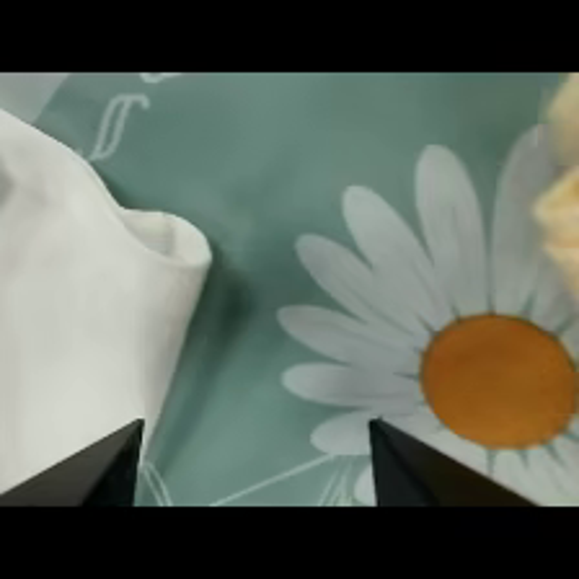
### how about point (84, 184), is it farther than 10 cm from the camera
Yes.

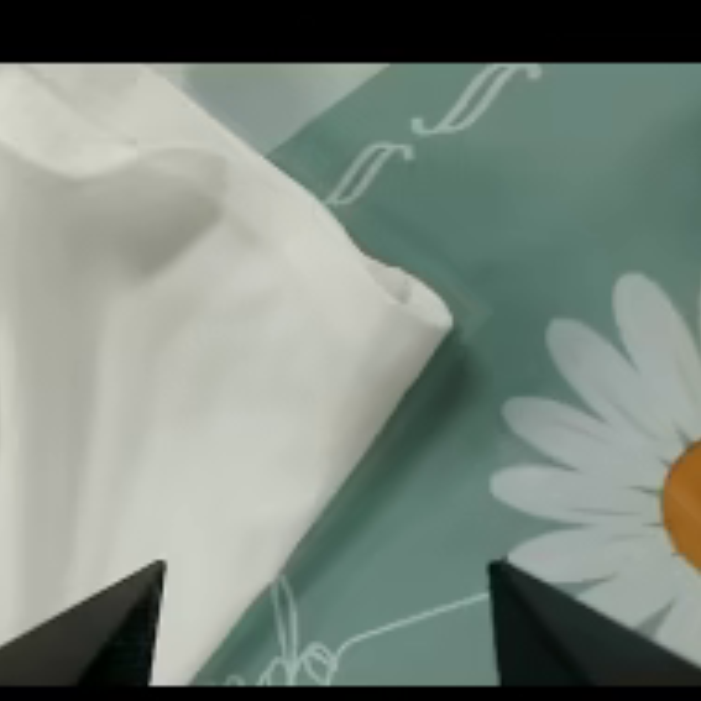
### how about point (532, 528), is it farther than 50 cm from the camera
No.

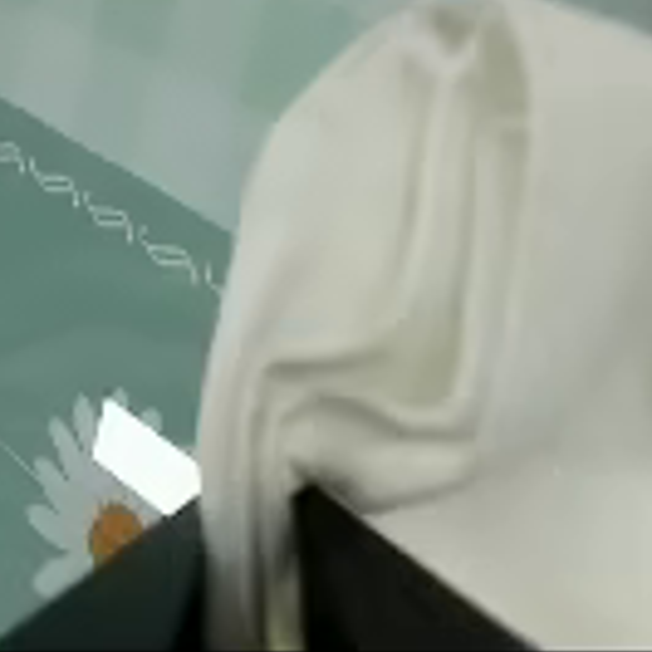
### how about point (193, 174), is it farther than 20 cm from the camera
Yes.

